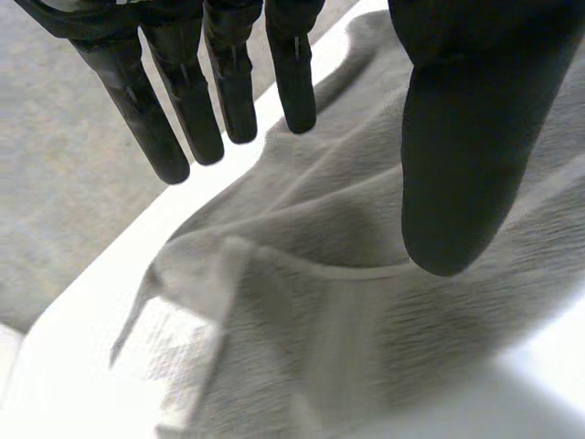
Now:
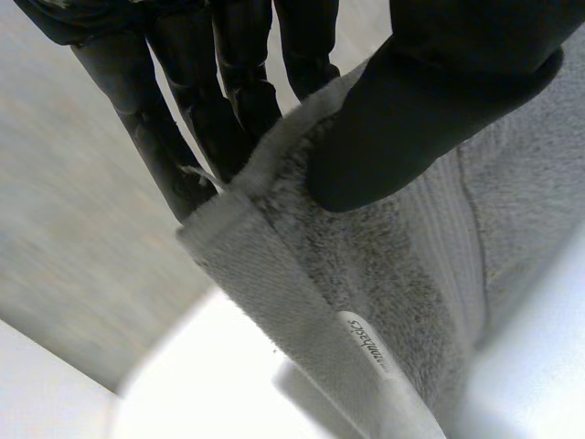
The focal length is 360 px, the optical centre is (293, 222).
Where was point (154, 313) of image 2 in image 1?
[68, 250]
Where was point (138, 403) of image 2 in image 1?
[49, 344]
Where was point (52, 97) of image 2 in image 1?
out of view
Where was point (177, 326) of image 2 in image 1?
[97, 263]
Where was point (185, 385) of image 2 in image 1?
[96, 321]
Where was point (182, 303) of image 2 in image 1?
[100, 239]
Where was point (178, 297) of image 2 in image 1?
[96, 233]
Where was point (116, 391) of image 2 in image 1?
[29, 334]
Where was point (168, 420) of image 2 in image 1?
[76, 357]
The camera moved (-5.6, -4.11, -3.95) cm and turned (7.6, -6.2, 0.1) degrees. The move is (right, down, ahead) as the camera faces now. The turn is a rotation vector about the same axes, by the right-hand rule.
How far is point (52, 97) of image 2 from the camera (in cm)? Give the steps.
Match in image 1: out of view, so can't triangulate
Depth ≈ 57.3 cm
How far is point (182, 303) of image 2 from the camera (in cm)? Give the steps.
Match in image 1: (100, 239)
Lens distortion: small
Corrected for the turn = (100, 239) rotated by (-7.6, 6.2, -0.1) degrees = (145, 286)
Disparity in x = 145 - 182 = -37 px
Pixels from centre = 145 - 293 = -148 px
Depth = (focal length * move right - pixels from centre * move ahead) / disparity = (360 * (-5.6) - (-148) * (-3.95)) / (-37) = (-2016 - 584.6) / (-37) = -2600.6 / (-37) = 70.3 cm
